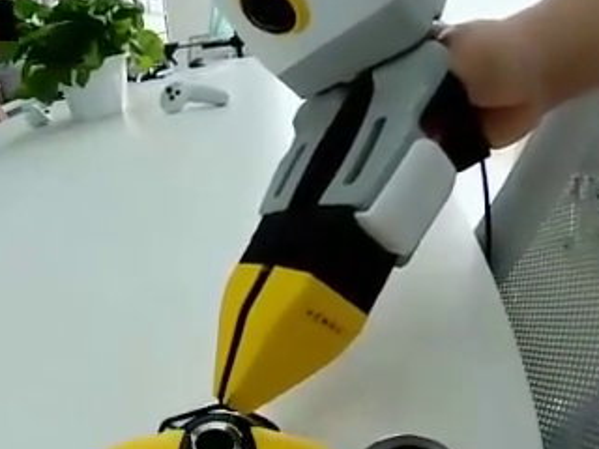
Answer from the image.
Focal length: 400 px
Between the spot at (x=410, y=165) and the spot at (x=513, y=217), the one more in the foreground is the spot at (x=410, y=165).
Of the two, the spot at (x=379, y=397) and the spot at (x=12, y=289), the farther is the spot at (x=12, y=289).
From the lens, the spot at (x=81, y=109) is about 71 cm away.
